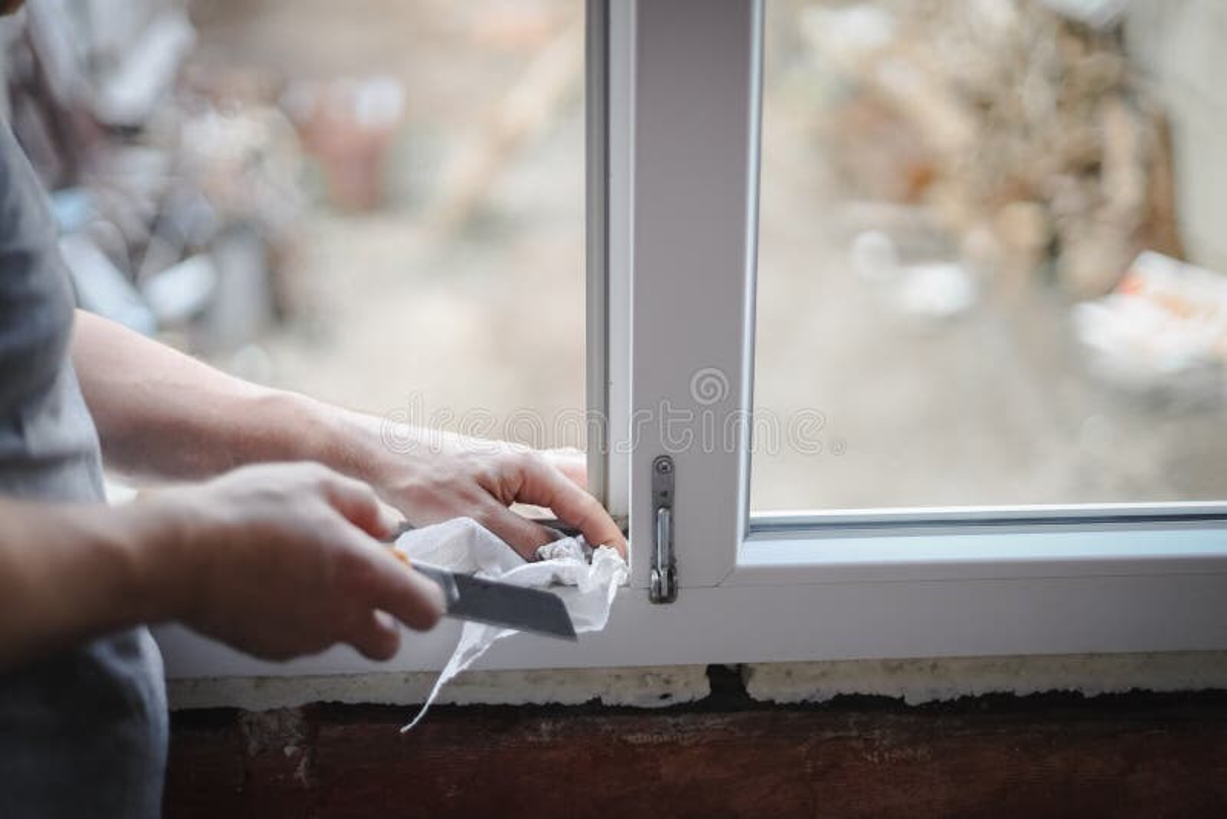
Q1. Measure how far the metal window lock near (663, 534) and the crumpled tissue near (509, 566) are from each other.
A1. 89 millimeters or so.

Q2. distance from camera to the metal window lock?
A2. The metal window lock sits about 844 millimeters away.

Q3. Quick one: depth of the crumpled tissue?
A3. Maybe 854 millimeters.

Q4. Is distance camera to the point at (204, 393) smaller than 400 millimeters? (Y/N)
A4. N

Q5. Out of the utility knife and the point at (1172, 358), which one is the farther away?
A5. That's the point at (1172, 358).

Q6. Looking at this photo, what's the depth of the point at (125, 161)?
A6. The point at (125, 161) sits about 942 millimeters away.

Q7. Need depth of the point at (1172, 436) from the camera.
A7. Somewhere near 950 millimeters.

